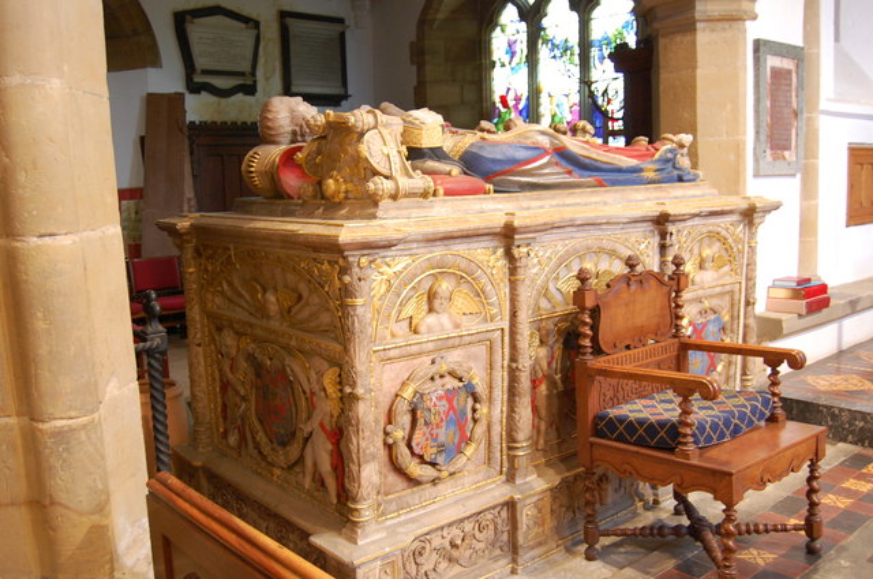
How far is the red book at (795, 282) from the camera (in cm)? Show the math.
Opposite edges: (772, 282), (812, 282)
Real size ≈ 26.5 cm
Size in the image = 812 - 772 = 40 px
Focal length ≈ 830 px
Distance = focal length · real size / size in the image = 830 · 26.5 / 40 = 549.9 cm
